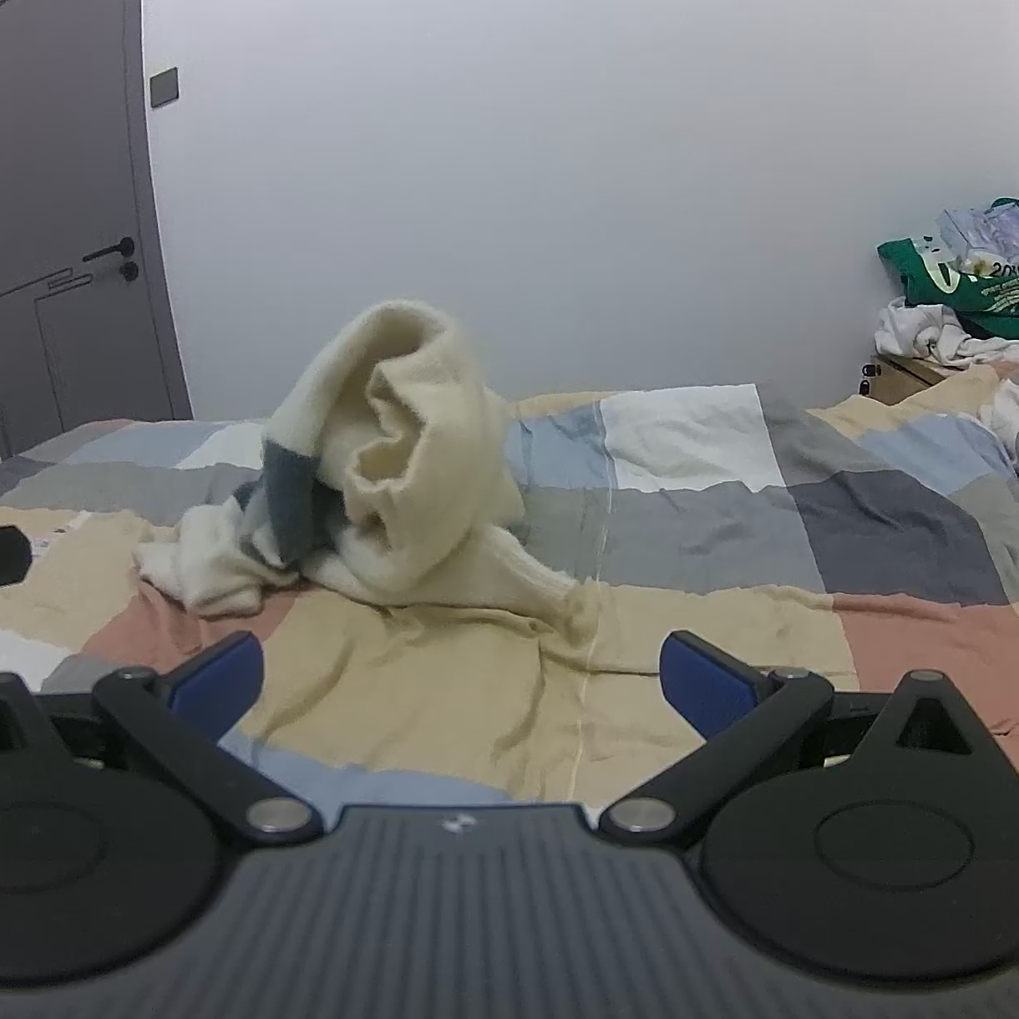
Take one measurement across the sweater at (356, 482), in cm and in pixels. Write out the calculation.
Physical size ~ 22.3 cm
Edge pixels: (356, 600), (358, 315)
Apparent size = sqrt((358 - 356)**2 + (600 - 315)**2) = 285 px
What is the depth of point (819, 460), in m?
0.53
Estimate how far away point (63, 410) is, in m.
1.64
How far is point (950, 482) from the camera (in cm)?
47.2
